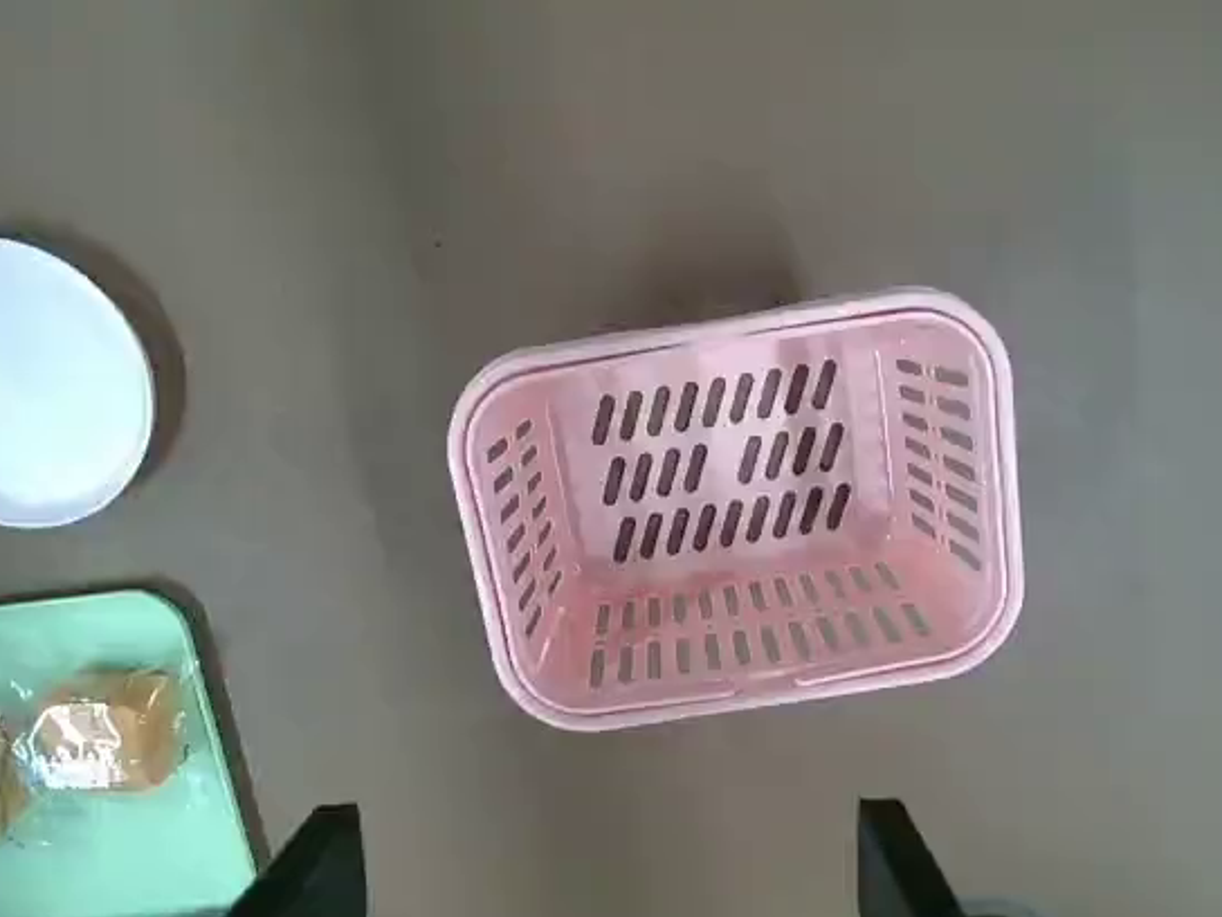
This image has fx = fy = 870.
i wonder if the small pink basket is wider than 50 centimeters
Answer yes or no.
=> no
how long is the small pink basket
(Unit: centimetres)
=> 27.4 centimeters
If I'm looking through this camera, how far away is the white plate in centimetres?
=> 55.9 centimeters
